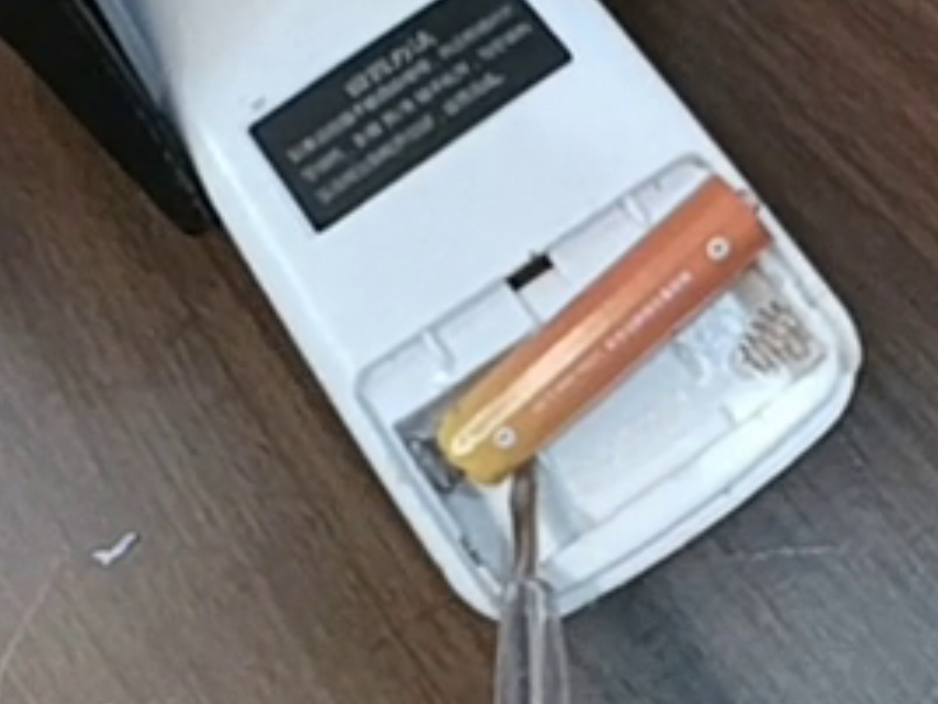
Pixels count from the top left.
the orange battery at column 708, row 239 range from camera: 0.13 m
